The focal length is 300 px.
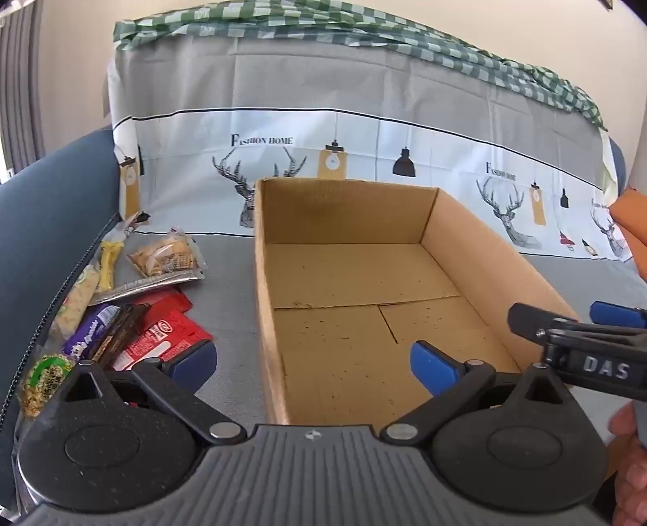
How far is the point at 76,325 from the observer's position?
257 millimetres

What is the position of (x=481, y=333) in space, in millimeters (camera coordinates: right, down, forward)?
(206, 78, 327)

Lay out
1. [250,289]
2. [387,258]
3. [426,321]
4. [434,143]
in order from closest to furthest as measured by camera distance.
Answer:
[426,321] → [250,289] → [387,258] → [434,143]

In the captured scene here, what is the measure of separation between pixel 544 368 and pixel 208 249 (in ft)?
1.489

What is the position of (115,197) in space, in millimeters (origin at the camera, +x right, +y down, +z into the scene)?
(-356, -131, 440)

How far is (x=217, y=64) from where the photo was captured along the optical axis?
0.485 metres

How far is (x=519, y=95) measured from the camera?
1.967 ft

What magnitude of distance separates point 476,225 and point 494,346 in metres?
0.158

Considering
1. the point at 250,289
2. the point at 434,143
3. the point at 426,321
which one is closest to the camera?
the point at 426,321

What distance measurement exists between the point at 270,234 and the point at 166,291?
165 millimetres

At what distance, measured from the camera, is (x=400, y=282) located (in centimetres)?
39.6

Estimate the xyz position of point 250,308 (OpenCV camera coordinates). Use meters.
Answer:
(-0.079, 0.047, 0.366)

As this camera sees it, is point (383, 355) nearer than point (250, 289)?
Yes

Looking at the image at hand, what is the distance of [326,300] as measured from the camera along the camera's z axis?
35.5cm

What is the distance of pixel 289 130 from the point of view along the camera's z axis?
561 mm

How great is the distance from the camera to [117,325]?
11.01 inches

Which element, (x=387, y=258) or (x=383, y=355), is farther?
(x=387, y=258)

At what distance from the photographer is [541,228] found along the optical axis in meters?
0.667

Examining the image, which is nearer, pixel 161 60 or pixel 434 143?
pixel 161 60

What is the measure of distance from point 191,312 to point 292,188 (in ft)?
0.669

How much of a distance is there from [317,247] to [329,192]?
86 millimetres

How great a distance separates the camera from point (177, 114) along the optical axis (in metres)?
0.506

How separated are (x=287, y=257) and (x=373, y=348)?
17.7 cm
